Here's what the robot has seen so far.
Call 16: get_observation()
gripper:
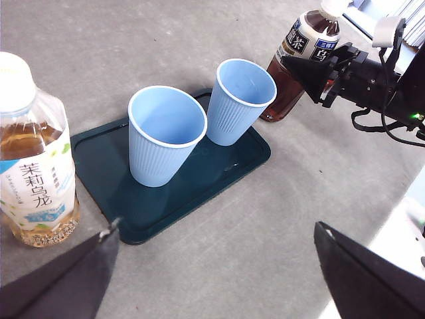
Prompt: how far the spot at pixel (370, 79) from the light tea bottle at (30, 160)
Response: 14.9 in

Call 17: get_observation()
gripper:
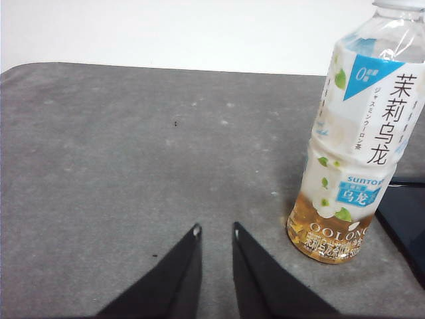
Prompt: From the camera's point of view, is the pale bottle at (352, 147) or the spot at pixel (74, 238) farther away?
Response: the spot at pixel (74, 238)

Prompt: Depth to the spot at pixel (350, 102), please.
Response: 7.3 in

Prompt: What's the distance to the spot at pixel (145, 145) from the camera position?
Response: 16.1 in

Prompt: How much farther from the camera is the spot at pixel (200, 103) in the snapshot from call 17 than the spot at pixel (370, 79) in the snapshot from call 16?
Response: 6.4 in

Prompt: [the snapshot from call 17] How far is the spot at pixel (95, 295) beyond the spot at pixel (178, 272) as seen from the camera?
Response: 5.5 in

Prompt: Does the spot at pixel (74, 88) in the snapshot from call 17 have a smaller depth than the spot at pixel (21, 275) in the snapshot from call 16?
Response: no

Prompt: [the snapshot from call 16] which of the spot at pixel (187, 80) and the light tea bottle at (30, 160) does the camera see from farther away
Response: the spot at pixel (187, 80)

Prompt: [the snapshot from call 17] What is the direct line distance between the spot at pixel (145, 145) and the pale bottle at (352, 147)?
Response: 11.1 in

